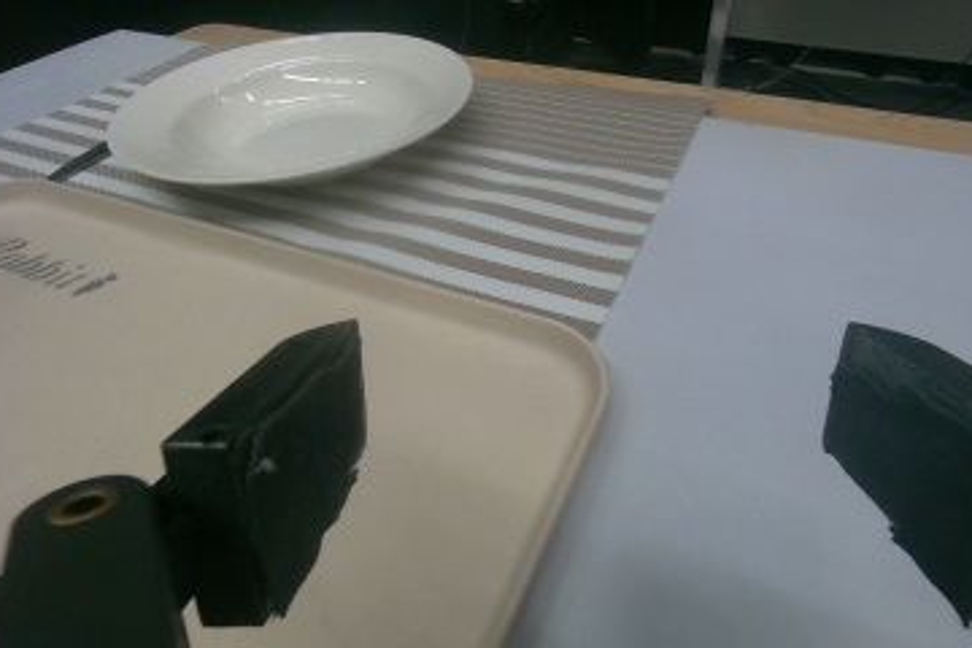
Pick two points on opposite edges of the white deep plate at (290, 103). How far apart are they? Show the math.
Real size ≈ 20.8 cm
Edge pixels: (110, 145), (470, 73)
Size in the image = √((470 - 110)² + (145 - 73)²) = 367 px
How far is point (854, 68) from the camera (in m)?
1.88
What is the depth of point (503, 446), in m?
0.21
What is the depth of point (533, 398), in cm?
22.4
